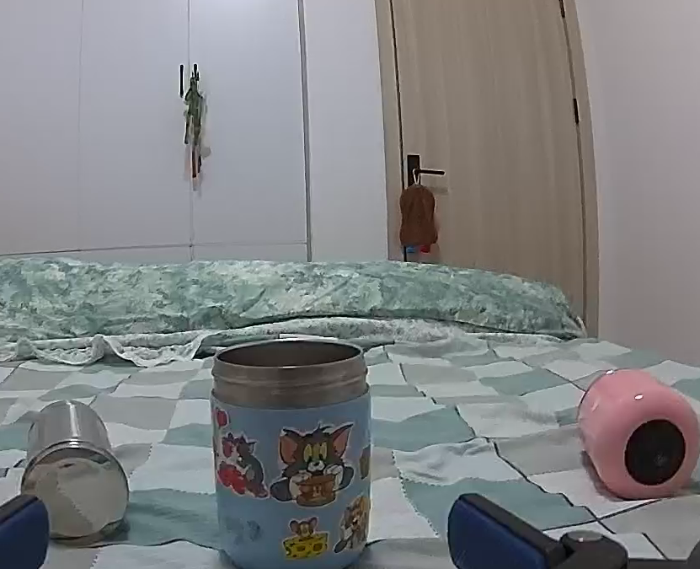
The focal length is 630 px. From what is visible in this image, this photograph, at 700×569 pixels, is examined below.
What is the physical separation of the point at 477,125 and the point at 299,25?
0.806m

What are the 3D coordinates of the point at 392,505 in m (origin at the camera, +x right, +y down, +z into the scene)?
(0.030, 0.141, 0.389)

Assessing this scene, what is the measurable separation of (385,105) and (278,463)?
7.460ft

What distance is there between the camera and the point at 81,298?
3.850 feet

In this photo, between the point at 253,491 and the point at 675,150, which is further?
the point at 675,150

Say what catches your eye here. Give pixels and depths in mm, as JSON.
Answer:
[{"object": "steel cup", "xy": [77, 482], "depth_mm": 321}, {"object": "white wardrobe", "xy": [102, 61], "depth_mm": 2211}, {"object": "crumpled green quilt", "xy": [169, 297], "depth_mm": 1166}, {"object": "blue cup", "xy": [291, 461], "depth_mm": 281}, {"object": "beige door", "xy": [485, 94], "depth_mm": 2486}]

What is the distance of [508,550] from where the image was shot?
0.368 feet

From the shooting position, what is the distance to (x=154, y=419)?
0.633 m

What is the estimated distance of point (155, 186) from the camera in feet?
7.399

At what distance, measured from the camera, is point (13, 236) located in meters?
2.160

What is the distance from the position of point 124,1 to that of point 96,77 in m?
0.343

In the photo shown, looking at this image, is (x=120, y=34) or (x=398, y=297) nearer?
(x=398, y=297)

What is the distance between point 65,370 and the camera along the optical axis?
2.947ft

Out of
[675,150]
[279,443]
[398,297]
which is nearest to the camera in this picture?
[279,443]

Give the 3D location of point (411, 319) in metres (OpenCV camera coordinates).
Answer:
(0.114, 0.062, 1.160)

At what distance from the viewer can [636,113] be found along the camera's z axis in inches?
89.24

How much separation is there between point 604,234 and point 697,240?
0.611 m

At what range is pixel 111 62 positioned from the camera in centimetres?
221.8
